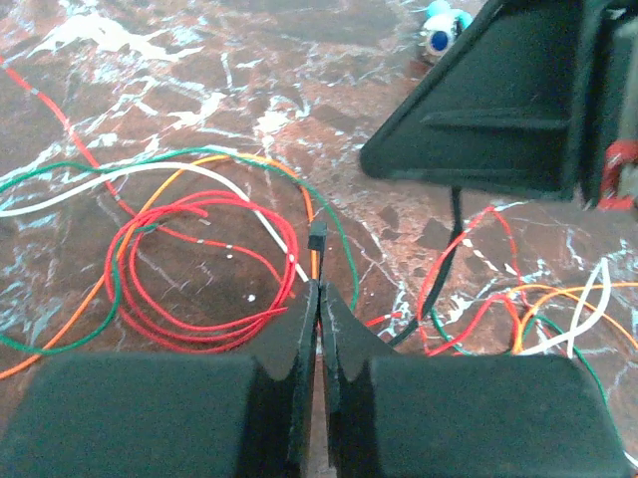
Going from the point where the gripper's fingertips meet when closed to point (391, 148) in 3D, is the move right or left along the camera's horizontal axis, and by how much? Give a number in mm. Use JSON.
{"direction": "right", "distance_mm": 33}

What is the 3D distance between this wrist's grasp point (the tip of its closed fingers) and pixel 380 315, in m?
0.068

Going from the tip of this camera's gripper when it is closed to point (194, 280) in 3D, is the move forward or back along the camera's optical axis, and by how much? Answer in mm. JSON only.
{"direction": "forward", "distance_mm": 35}

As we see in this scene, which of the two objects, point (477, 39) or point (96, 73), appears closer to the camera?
point (477, 39)

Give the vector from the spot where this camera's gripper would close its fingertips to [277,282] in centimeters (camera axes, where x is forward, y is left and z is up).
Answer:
(4.6, 1.5, -0.3)

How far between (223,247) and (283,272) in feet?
0.107

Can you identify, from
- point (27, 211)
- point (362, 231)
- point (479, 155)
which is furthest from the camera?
point (362, 231)

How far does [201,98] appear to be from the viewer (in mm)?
245

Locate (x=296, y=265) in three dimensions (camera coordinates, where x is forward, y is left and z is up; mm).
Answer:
(203, 12, -13)

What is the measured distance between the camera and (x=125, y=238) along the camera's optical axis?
18.6cm

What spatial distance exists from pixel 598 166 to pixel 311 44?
0.256 metres

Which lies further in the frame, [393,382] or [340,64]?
[340,64]

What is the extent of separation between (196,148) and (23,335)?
124 mm

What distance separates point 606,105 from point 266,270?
14.9 centimetres

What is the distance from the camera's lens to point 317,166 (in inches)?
9.53

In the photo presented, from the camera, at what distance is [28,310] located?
0.159 m

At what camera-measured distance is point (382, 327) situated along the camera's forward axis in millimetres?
199

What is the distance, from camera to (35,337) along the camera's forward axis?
0.155 meters

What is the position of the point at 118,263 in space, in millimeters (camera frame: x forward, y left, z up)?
(179, 93, -11)

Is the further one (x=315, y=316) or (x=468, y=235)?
(x=468, y=235)

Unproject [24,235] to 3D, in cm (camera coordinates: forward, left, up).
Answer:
(17.4, 13.3, 0.2)

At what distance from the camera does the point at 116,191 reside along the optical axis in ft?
0.646

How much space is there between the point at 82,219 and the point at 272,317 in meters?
0.102

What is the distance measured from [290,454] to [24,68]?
263 mm

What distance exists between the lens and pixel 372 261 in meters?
0.218

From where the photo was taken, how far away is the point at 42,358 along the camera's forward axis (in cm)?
15.2

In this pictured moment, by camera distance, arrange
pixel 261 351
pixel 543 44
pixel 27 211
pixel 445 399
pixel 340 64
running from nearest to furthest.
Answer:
pixel 445 399
pixel 261 351
pixel 543 44
pixel 27 211
pixel 340 64
